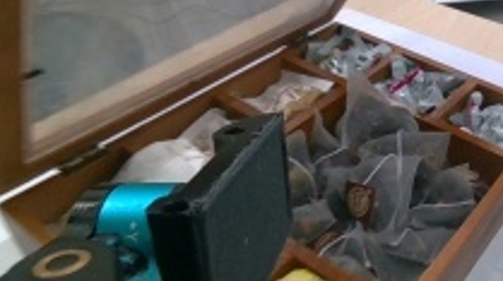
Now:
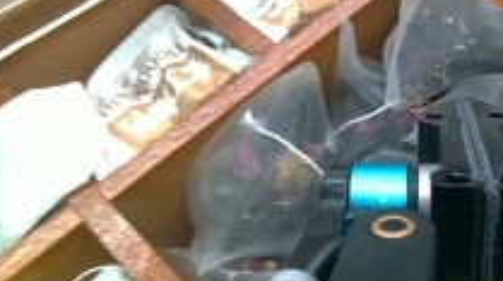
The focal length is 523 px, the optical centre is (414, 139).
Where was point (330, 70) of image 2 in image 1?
[310, 134]
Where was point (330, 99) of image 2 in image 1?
[310, 148]
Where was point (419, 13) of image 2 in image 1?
[354, 108]
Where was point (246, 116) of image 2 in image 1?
hidden
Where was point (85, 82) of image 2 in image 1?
[170, 146]
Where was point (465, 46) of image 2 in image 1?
[377, 123]
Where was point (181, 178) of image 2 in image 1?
hidden
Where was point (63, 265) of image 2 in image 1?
hidden
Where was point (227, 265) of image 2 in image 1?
hidden
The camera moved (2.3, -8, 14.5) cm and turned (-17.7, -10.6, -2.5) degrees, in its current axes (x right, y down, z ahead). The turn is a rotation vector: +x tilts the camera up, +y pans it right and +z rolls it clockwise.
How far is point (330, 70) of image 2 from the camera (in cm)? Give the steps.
In image 1: (310, 134)
Lens distortion: small
Corrected for the turn = (310, 134) rotated by (17.7, 10.6, 2.5) degrees = (410, -35)
Shift in y = -35 − 70 = -105 px
Pixels from centre = -35 − 139 = -174 px
Depth = (focal length × move down − pixels from centre × move ahead) / shift = (523 × (-8) − (-174) × 14.5) / (-105) = (-4184 − (-2523)) / (-105) = -1661 / (-105) = 15.8 cm
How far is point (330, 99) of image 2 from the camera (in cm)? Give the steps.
In image 1: (310, 148)
Lens distortion: small
Corrected for the turn = (310, 148) rotated by (17.7, 10.6, 2.5) degrees = (410, -20)
Shift in y = -20 − 99 = -119 px
Pixels from centre = -20 − 139 = -159 px
Depth = (focal length × move down − pixels from centre × move ahead) / shift = (523 × (-8) − (-159) × 14.5) / (-119) = (-4184 − (-2305.5)) / (-119) = -1878.5 / (-119) = 15.8 cm
